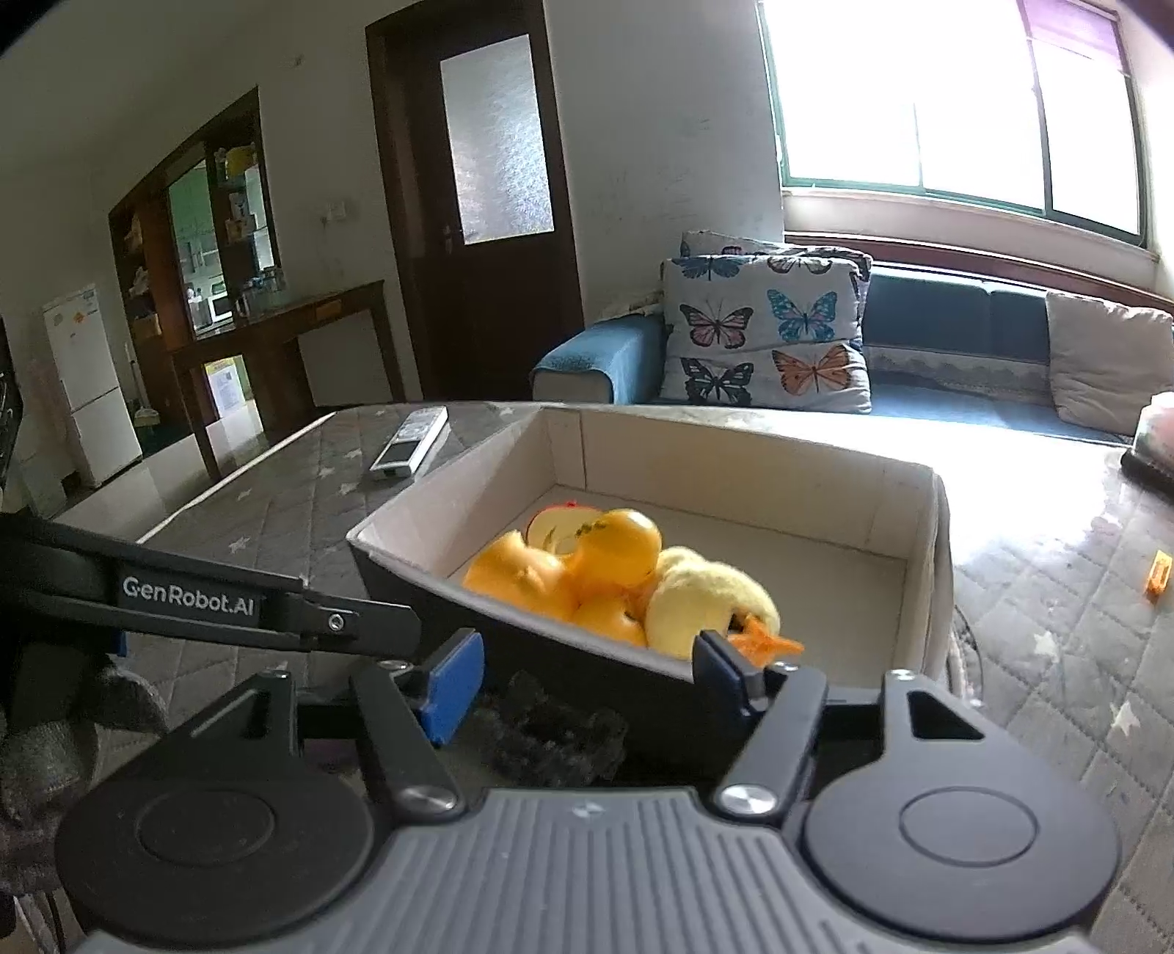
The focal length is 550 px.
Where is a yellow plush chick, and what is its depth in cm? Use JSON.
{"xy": [698, 594], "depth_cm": 23.0}
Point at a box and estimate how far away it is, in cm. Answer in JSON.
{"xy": [841, 531], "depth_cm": 32.2}
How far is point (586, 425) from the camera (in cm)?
39.2
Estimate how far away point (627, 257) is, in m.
1.89
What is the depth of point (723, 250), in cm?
157.8
